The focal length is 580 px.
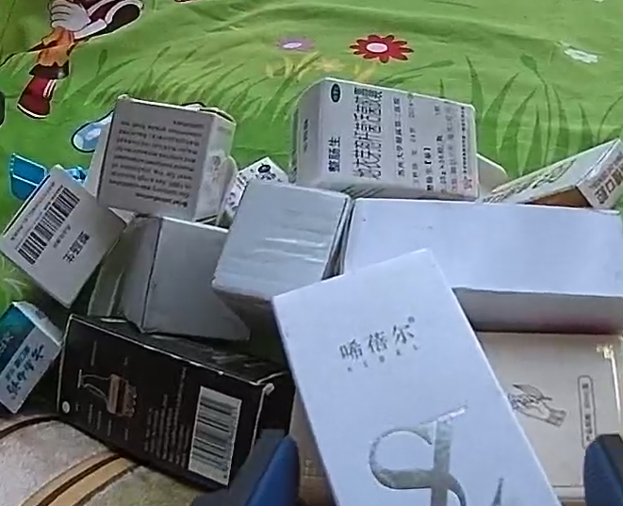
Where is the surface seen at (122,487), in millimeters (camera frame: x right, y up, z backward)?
(-62, -70, -164)

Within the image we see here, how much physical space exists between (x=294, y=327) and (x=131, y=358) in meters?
0.078

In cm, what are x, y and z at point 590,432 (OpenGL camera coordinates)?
(7.4, -4.8, -13.8)

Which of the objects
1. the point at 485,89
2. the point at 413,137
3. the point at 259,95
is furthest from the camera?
the point at 259,95

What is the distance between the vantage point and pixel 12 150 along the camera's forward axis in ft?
1.116

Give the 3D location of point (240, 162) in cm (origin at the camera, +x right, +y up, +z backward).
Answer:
(-3.8, 4.7, -30.4)

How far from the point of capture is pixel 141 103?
0.201 meters

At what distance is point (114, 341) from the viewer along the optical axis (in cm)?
18.9

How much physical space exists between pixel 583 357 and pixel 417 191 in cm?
9.0

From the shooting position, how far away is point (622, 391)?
0.143 m

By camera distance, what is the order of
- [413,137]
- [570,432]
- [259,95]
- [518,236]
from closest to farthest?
[570,432]
[518,236]
[413,137]
[259,95]

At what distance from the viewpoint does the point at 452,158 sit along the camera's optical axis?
8.68 inches

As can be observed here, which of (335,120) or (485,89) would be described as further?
(485,89)

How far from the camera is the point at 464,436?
11.0cm

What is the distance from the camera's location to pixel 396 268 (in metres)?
0.139

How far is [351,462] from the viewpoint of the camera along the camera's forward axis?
0.112m

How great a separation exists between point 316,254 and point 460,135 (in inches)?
3.55

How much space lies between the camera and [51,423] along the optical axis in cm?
19.1

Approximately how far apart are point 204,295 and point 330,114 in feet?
0.256

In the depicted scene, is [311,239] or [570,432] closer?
[570,432]

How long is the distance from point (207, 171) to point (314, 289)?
88 millimetres

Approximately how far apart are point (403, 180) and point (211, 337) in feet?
0.296

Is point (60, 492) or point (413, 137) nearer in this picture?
point (60, 492)
